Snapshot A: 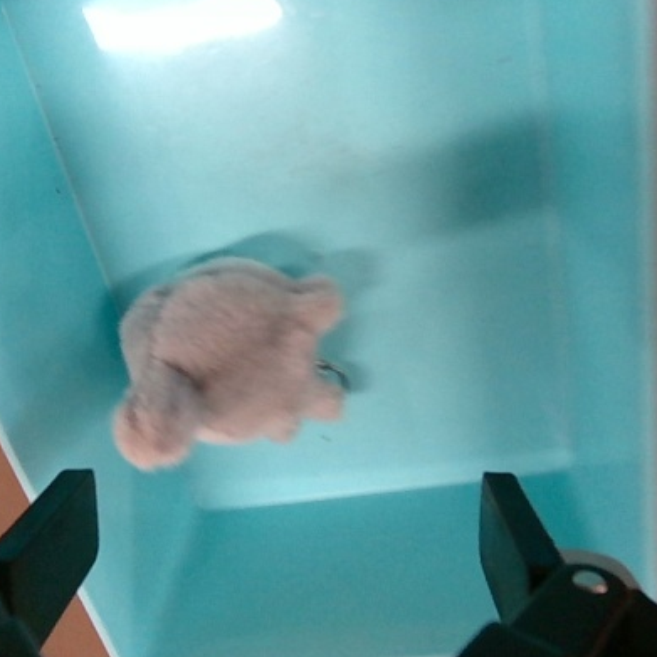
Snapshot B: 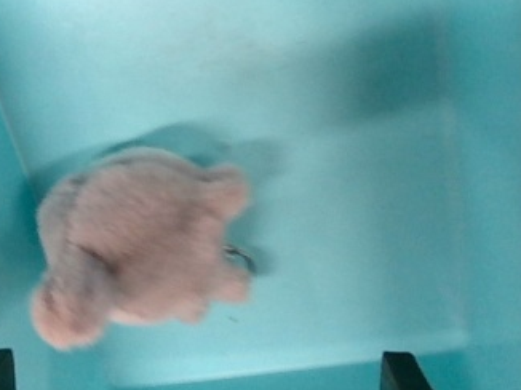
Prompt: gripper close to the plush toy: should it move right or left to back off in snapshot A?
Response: Right

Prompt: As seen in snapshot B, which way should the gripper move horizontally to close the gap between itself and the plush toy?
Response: Left

